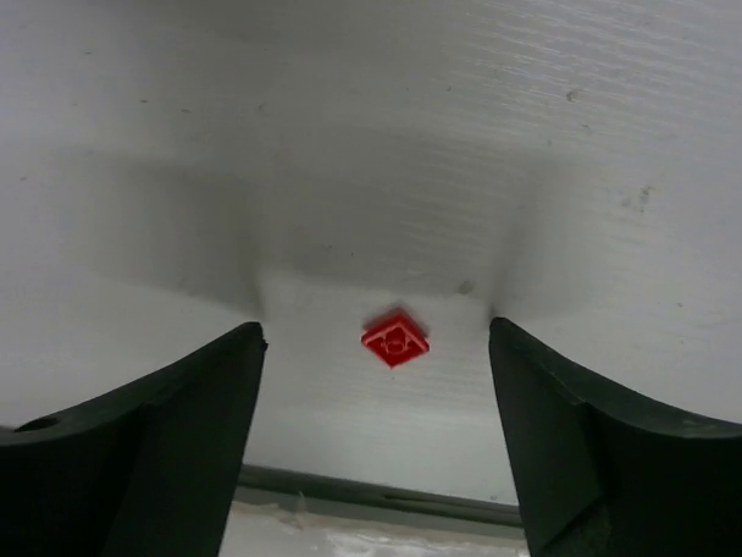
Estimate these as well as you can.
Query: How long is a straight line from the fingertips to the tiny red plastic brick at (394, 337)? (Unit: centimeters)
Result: 0.8
